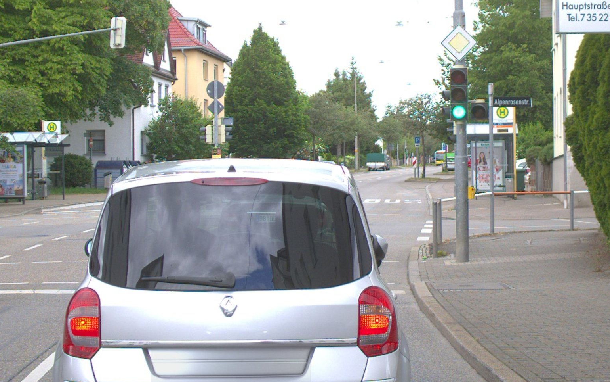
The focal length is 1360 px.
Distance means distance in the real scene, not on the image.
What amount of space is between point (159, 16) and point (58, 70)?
8717 millimetres

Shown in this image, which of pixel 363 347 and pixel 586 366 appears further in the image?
pixel 586 366

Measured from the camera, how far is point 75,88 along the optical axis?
60.9 m

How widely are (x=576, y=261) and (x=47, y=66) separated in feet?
146

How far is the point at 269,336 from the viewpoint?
19.2ft

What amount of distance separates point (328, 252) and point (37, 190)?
47704 mm

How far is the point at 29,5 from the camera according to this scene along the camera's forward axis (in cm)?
6143

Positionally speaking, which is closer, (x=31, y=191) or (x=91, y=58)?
(x=31, y=191)

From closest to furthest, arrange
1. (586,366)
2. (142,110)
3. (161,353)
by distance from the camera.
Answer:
(161,353) → (586,366) → (142,110)

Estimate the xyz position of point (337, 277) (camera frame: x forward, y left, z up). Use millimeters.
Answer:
(5975, -144, -378)

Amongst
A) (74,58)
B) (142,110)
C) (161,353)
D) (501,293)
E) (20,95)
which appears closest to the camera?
(161,353)

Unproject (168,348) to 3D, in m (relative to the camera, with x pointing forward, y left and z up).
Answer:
(5.82, 0.58, -0.67)

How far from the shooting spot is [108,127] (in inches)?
3086

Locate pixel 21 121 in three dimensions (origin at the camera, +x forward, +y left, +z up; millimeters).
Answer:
(60997, 12776, 3080)

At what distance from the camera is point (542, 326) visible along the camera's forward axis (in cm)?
1238

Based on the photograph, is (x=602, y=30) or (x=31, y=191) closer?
(x=602, y=30)

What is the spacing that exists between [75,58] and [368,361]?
56705 mm

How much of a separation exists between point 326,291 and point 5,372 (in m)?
4.89

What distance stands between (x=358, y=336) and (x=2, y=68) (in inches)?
1905

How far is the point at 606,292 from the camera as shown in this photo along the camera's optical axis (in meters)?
15.4

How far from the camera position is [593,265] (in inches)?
756

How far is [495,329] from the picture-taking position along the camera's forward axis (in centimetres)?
1218

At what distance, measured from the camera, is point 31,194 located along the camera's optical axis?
52.6 m
